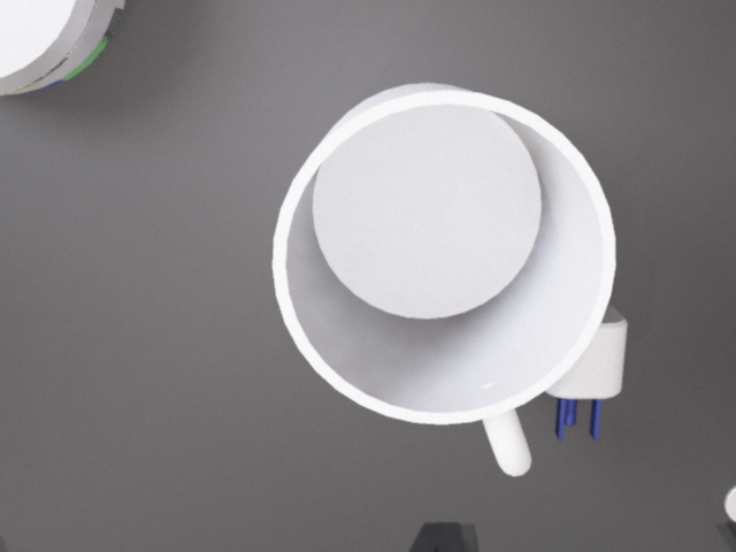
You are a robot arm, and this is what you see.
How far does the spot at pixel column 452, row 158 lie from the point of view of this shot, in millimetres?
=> 275 millimetres.
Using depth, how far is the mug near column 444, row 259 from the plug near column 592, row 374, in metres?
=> About 0.065 metres apart.
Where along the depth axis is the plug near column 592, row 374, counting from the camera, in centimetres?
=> Looks like 26.8 centimetres.
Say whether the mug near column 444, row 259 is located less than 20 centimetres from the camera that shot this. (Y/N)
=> N
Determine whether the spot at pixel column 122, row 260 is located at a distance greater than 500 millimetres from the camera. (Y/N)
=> N
